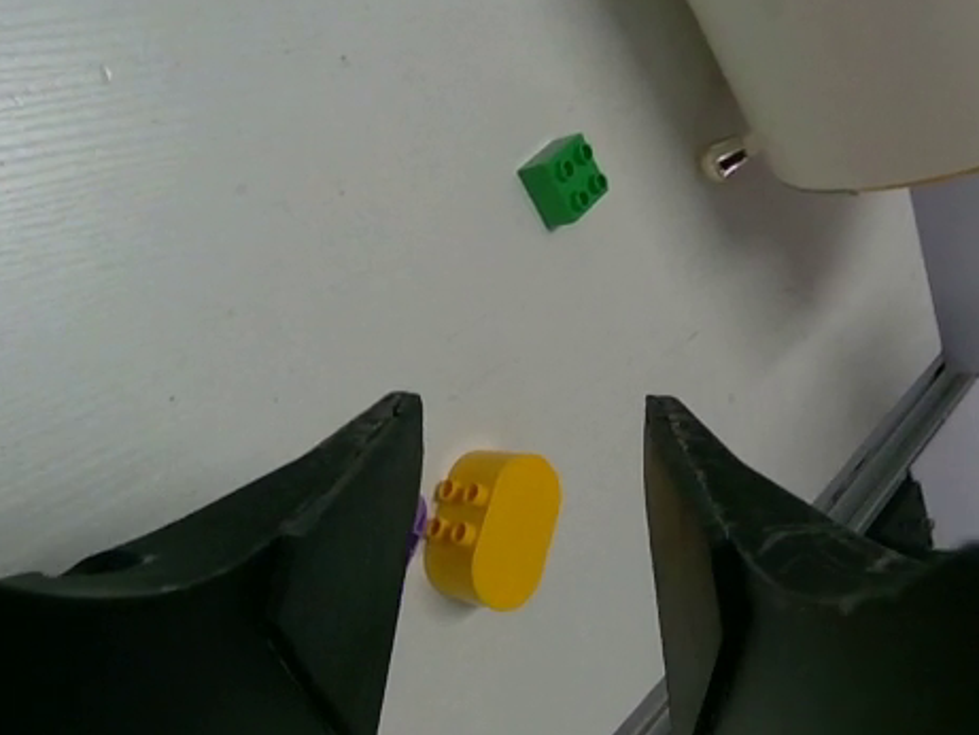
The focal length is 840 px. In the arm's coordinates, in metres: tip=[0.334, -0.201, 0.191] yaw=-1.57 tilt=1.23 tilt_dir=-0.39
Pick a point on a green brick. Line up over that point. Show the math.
Green brick: pixel (563, 181)
Going straight down, the gripper lands at: (153, 434)
Gap right in the picture ≈ 0.162 m
Gap up in the picture ≈ 0.120 m
Picture right, in the arm's axes = (cos(yaw), sin(yaw)) = (cos(-1.57), sin(-1.57)) = (0.001, -1.000)
Picture up, in the arm's axes = (-sin(yaw), cos(yaw)) = (1.000, 0.001)
Move = gap right × picture right + gap up × picture up = 0.162 × (0.001, -1.000) + 0.120 × (1.000, 0.001) = (0.120, -0.162) m
Goal = tip + move = (0.334, -0.201) + (0.120, -0.162) = (0.454, -0.363) m
Length of the move = √(0.120² + (-0.162)²) = 0.202 m
Already lined up (within 0.02 m)? 0.202 ≥ 0.02, so no
